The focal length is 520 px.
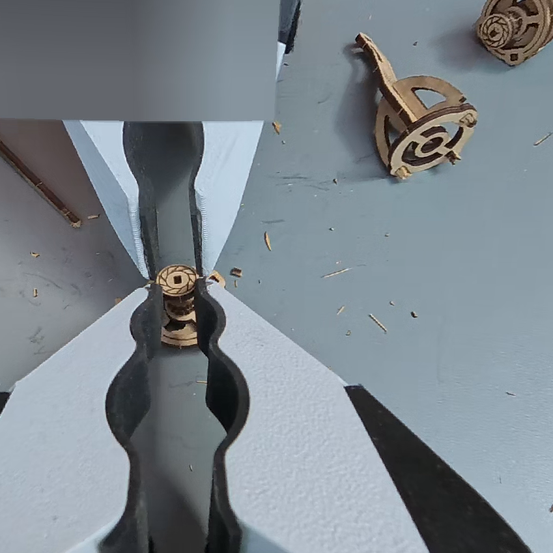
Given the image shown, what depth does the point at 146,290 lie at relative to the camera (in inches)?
4.85

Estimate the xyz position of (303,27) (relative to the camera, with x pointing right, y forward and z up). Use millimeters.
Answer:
(8, 256, 110)

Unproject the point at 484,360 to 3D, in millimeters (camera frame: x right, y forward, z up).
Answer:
(63, 177, -28)

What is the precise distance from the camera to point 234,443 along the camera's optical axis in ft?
0.27

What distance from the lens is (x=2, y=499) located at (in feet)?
0.22

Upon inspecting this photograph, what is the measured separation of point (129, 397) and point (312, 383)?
0.115 ft

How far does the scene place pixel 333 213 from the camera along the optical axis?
0.665 feet

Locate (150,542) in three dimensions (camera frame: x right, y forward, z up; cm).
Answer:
(-3.5, 13.5, -7.4)

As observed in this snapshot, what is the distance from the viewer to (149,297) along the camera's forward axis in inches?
4.76

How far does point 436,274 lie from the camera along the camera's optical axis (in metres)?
0.19

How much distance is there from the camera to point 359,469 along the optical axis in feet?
0.26

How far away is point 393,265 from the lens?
19.3cm

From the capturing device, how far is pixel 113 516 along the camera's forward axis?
0.07 m
